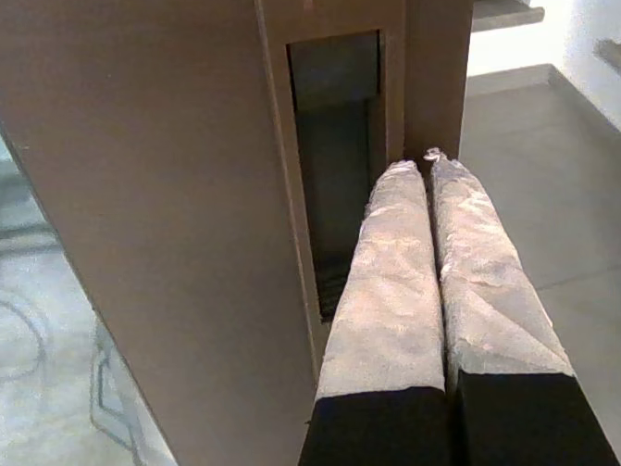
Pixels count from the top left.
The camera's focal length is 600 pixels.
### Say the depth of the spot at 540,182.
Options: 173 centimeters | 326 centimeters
173 centimeters

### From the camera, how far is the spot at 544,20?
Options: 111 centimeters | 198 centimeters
198 centimeters

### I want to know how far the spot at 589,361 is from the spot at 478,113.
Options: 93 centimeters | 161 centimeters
93 centimeters

